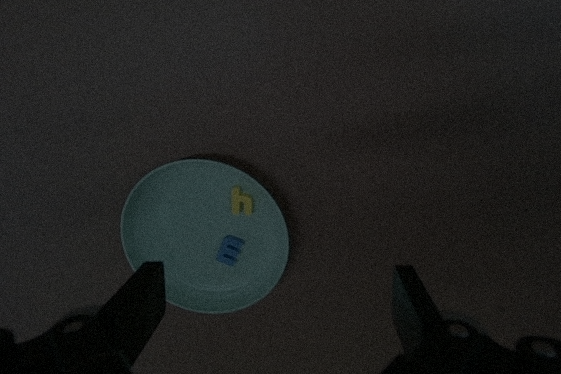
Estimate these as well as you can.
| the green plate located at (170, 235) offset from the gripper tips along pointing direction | 30.5 centimeters. |
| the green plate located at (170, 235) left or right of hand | Left. |
